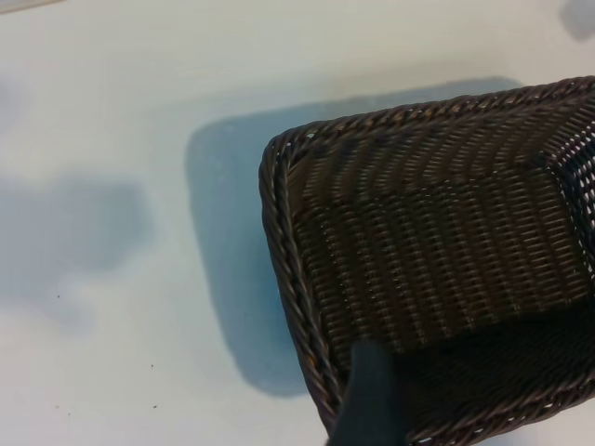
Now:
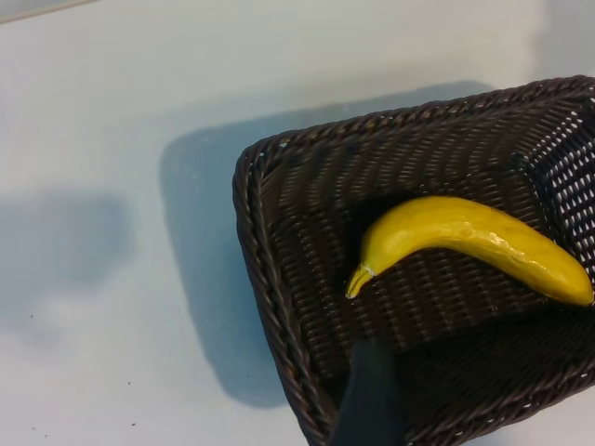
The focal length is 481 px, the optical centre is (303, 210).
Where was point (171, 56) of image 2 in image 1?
[199, 45]
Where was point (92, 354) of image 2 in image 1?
[116, 337]
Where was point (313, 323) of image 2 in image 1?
[333, 315]
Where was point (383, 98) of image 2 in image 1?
[409, 92]
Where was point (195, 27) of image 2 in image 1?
[224, 17]
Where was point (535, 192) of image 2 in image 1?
[562, 192]
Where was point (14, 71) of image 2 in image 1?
[46, 56]
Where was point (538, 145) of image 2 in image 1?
[567, 144]
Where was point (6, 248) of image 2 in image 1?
[35, 230]
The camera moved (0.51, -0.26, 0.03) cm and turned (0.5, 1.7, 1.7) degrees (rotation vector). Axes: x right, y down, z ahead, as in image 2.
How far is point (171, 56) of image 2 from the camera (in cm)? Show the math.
Match in image 1: (199, 45)
Lens distortion: small
Without the rotation = (199, 45) rotated by (-0.5, -1.7, -1.7) degrees = (179, 52)
Shift in x = 179 - 171 = 8 px, too small to triangulate
Depth ~ 28.9 cm
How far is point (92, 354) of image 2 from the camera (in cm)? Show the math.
Match in image 1: (116, 337)
Lens distortion: small
Without the rotation = (116, 337) rotated by (-0.5, -1.7, -1.7) degrees = (103, 349)
Shift in x = 103 - 92 = 11 px
Pixels from centre = 103 - 303 = -200 px
Depth = (focal length * move right - pixels from centre * move ahead) / shift = (481 * 0.51 - (-200) * 0.03) / 11 = (245.31 - (-6)) / 11 = 251.31 / 11 = 22.8 cm
